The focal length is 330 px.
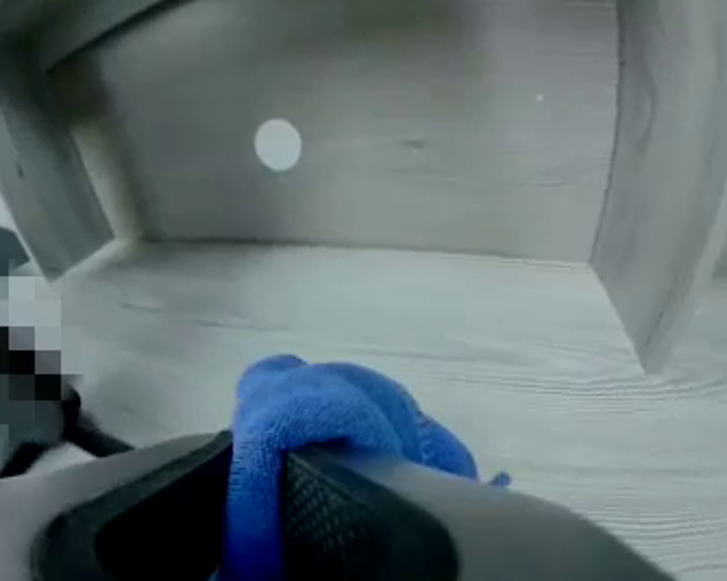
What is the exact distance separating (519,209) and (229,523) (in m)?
0.30

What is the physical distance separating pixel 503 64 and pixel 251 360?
28.8cm

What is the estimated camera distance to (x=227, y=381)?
0.652ft

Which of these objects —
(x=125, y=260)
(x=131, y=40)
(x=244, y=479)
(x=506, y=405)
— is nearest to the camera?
(x=244, y=479)

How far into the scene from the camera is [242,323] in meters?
0.25

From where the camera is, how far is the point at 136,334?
0.764 feet

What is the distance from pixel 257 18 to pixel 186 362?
0.29 meters

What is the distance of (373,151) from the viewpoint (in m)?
0.28

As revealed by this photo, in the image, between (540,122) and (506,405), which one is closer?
(506,405)

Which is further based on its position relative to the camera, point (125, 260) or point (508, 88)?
point (125, 260)

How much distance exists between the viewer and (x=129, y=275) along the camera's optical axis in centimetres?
31.3

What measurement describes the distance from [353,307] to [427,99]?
0.585ft

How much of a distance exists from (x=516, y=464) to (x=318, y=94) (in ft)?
0.97

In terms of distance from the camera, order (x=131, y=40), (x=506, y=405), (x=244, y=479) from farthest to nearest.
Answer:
(x=131, y=40)
(x=506, y=405)
(x=244, y=479)

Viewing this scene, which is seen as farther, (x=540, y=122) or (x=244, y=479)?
(x=540, y=122)

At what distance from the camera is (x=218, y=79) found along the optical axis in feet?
0.83

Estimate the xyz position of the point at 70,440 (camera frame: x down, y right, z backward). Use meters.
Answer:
(0.099, -0.170, -0.139)

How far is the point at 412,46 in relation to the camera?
0.23m

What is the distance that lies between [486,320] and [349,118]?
19.7cm

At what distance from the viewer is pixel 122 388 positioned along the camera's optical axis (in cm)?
18.5

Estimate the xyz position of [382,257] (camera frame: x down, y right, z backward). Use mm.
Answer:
(-31, 18, -324)

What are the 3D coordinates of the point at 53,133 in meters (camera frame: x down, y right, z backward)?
(-0.209, -0.391, -0.272)

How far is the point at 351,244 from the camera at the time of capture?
344 millimetres
